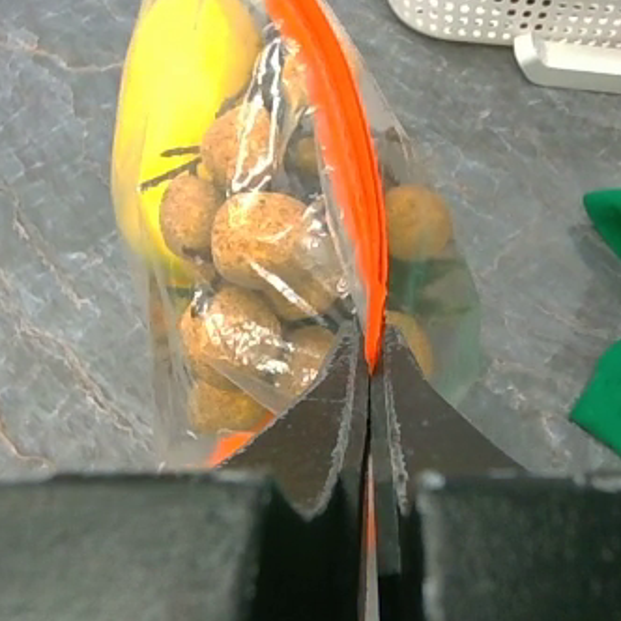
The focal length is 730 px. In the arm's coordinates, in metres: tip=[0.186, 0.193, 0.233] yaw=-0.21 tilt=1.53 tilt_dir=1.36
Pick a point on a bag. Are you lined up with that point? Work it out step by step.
Bag: at (279, 216)
Going straight down, the gripper lands at: (372, 343)
Error right in the picture: about -0.021 m
Error up in the picture: about 0.031 m
Picture right, in the arm's axes = (cos(yaw), sin(yaw)) = (cos(-0.21), sin(-0.21)) = (0.978, -0.208)
Picture up, in the arm's axes = (-sin(yaw), cos(yaw)) = (0.208, 0.978)
Move = error right * picture right + error up * picture up = -0.021 * (0.978, -0.208) + 0.031 * (0.208, 0.978) = (-0.014, 0.035) m
Goal = tip + move = (0.186, 0.193) + (-0.014, 0.035) = (0.172, 0.228) m
Distance to move = sqrt((-0.014)^2 + 0.035^2) = 0.038 m
Lined up (within 0.02 m)? 0.038 >= 0.02, so no
